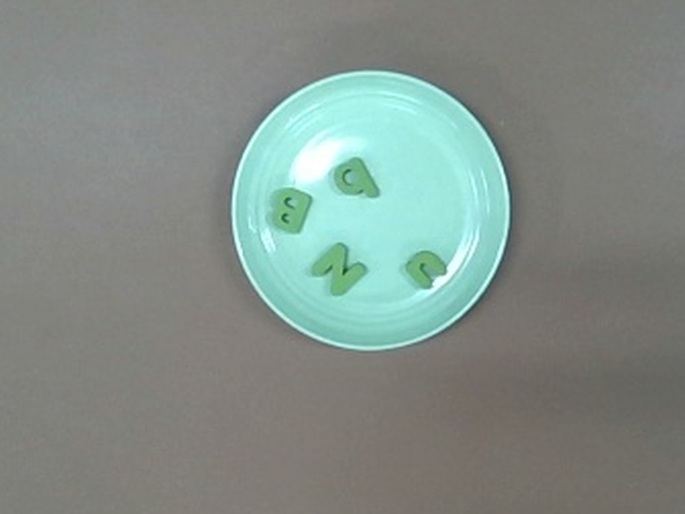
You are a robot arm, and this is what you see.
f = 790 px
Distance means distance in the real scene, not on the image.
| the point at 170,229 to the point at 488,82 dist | 26.1 cm. |
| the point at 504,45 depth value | 57.6 cm. |
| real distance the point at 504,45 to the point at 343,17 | 11.8 cm. |
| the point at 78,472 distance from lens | 63.3 cm. |
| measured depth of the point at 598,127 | 57.8 cm. |
